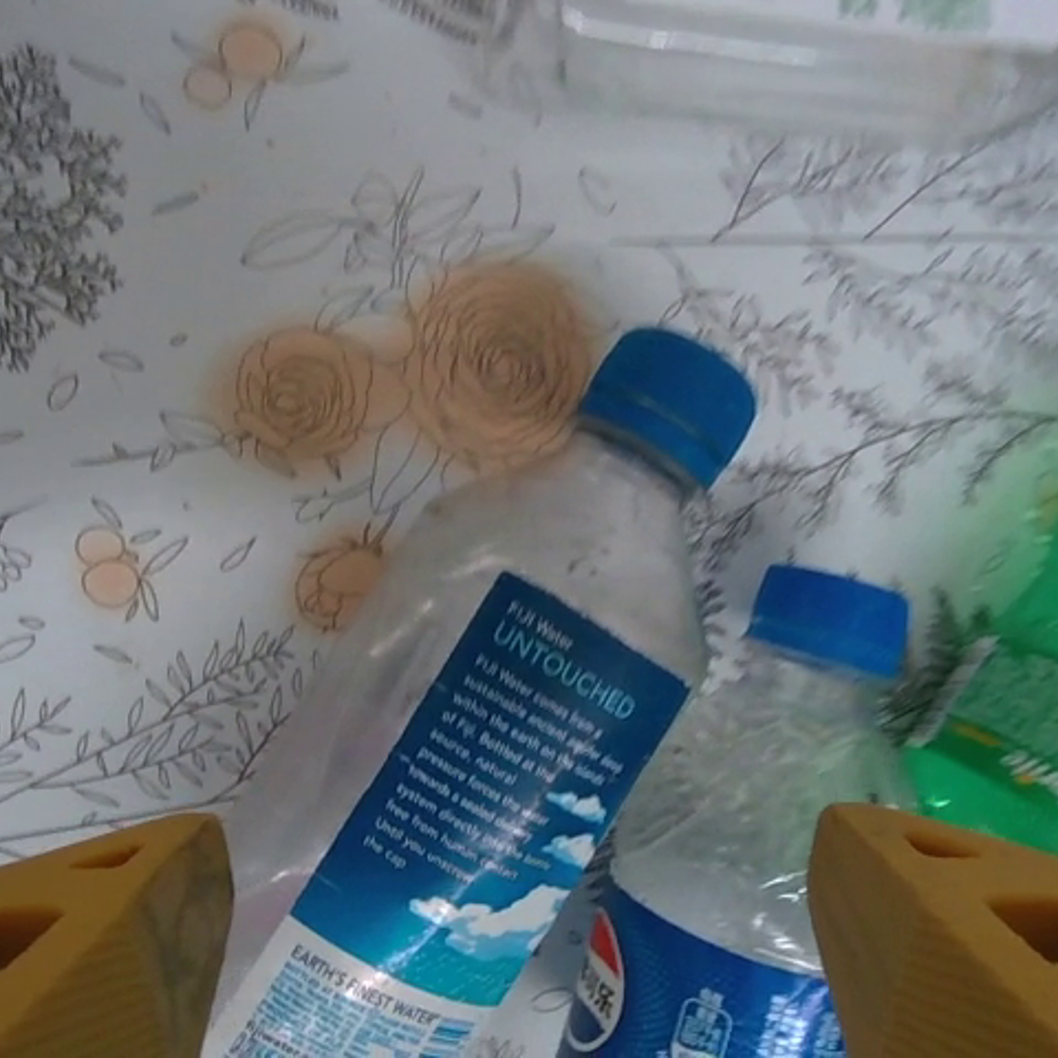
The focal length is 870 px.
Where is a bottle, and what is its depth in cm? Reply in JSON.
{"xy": [415, 832], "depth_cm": 13.1}
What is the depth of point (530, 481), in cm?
15.2
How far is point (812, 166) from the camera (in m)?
0.20
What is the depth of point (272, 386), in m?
0.17
